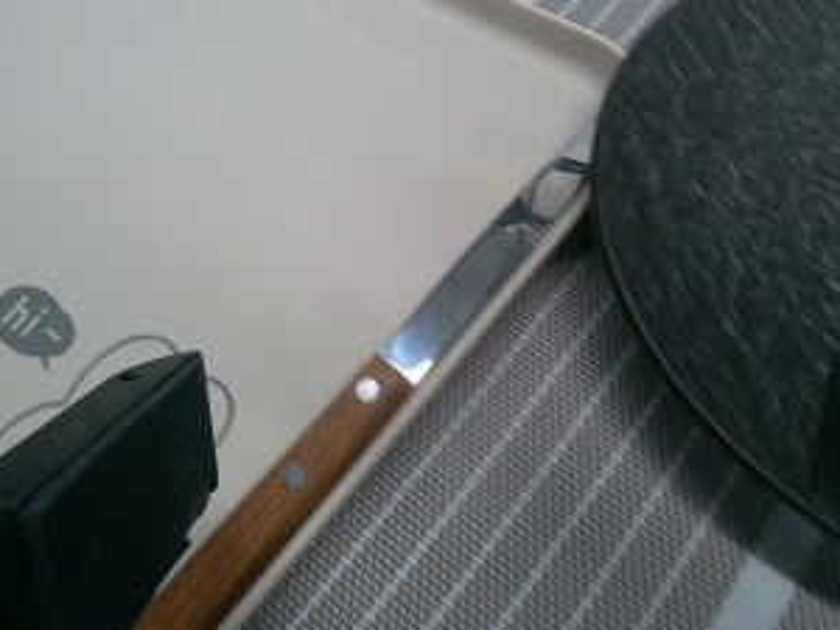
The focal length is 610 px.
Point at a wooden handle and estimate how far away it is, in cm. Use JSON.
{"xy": [194, 600], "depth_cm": 13.3}
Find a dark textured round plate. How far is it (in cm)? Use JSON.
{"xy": [821, 147], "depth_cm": 17.6}
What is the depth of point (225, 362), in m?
0.173
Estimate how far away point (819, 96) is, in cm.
18.2
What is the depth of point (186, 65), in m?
0.225
